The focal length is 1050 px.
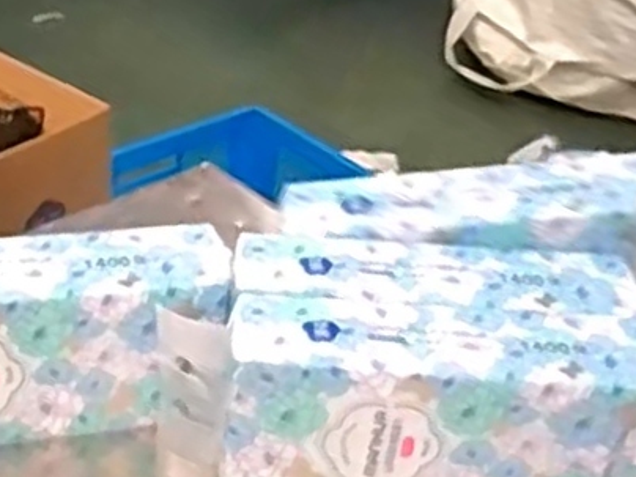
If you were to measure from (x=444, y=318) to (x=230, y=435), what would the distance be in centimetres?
19.6

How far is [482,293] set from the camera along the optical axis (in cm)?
89.2

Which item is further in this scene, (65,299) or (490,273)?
(490,273)

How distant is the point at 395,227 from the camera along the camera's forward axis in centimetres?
95.0

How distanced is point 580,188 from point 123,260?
16.30 inches

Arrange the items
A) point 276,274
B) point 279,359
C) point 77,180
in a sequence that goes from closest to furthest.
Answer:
point 279,359, point 276,274, point 77,180

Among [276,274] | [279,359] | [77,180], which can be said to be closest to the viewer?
[279,359]

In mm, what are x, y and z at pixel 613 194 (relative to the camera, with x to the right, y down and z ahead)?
(259, -39, 956)

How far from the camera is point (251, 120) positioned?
83.81 inches

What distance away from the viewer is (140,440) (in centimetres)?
93.5

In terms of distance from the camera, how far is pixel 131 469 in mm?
952

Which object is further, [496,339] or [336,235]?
[336,235]

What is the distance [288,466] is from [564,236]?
31.9cm

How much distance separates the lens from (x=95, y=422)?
0.911m

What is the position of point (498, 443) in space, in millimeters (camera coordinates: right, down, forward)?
(142, 162, 845)

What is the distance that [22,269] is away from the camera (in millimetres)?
847

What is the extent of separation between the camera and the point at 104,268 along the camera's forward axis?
2.841 feet

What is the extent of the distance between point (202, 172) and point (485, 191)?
40.6 centimetres

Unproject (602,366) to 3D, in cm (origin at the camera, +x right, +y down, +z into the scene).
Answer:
(21.9, 9.9, 83.6)

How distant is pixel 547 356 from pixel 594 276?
0.429 feet

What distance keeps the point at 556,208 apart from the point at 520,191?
38 millimetres

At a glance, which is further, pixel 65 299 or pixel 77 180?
pixel 77 180

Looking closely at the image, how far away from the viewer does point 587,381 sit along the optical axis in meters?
0.816
